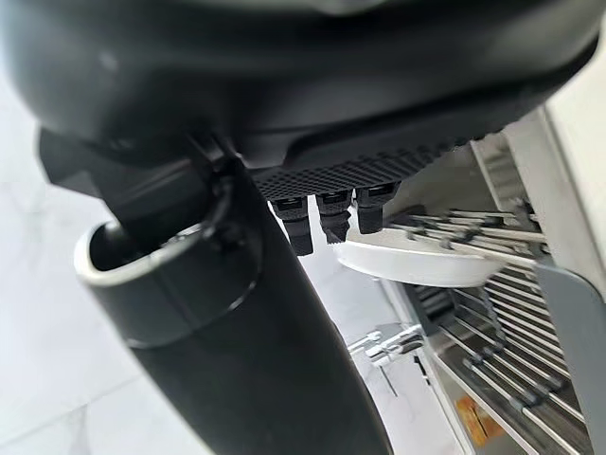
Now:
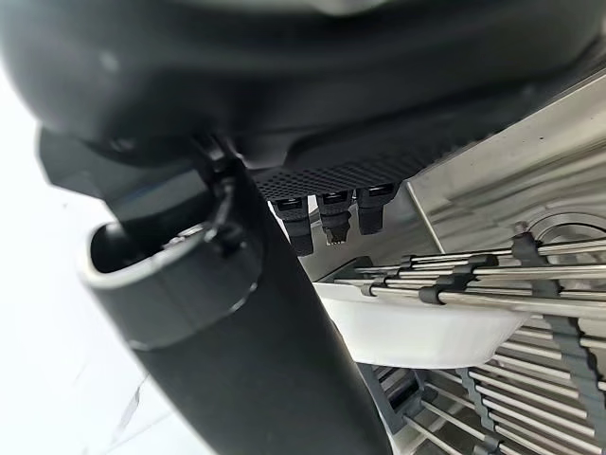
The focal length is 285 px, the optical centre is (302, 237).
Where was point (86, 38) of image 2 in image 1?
on the gripper
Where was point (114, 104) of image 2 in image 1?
on the gripper
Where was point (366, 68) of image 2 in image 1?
on the gripper
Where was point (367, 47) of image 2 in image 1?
on the gripper
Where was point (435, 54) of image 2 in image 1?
on the gripper
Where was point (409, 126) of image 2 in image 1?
on the gripper
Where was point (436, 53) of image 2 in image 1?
on the gripper
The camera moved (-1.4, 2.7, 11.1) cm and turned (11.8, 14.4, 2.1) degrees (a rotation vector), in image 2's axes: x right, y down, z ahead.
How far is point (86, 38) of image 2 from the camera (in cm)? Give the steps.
Same point in image 1: it moves with the camera, so can't triangulate
Depth ≈ 3.8 cm
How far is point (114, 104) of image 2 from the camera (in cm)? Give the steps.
Same point in image 1: it moves with the camera, so can't triangulate
Depth ≈ 4.5 cm
